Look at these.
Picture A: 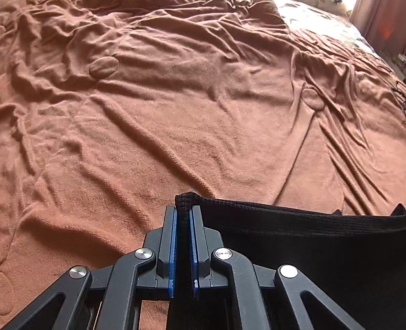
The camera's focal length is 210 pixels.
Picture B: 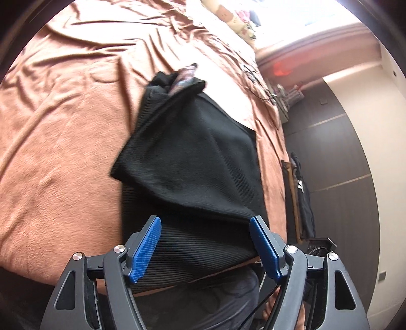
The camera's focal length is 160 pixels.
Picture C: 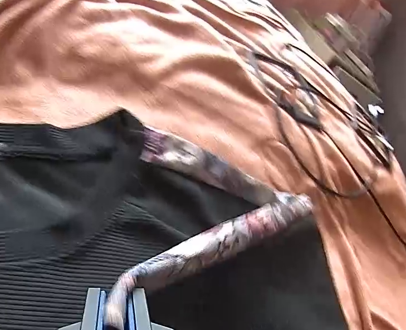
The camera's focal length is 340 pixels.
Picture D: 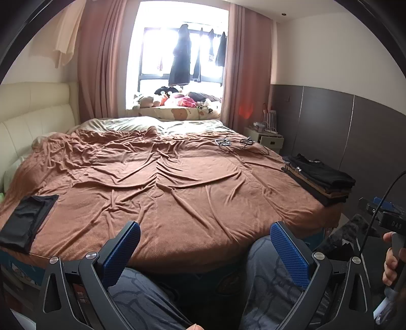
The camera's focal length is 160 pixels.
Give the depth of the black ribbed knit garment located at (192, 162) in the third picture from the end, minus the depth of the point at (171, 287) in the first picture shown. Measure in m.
0.115 m
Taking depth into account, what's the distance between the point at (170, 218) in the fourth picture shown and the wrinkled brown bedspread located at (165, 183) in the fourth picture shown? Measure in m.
0.198 m
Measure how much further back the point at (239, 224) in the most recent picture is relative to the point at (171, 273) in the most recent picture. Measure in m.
0.088 m
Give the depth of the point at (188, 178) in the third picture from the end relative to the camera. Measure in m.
0.167 m
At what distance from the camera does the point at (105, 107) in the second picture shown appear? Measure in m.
0.143 m
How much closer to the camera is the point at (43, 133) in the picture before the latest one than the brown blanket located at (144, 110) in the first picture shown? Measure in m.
0.084 m
